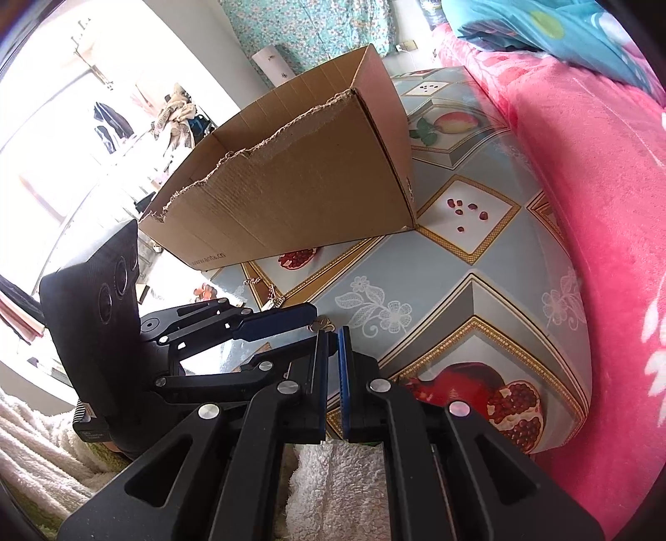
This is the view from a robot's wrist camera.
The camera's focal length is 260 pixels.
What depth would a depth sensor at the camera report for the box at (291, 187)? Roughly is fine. about 17 centimeters
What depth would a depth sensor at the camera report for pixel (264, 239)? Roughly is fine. about 23 centimeters
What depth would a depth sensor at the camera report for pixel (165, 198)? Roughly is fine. about 29 centimeters
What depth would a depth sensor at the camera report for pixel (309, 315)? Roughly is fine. about 17 centimeters
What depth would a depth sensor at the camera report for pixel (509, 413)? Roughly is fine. about 9 centimeters
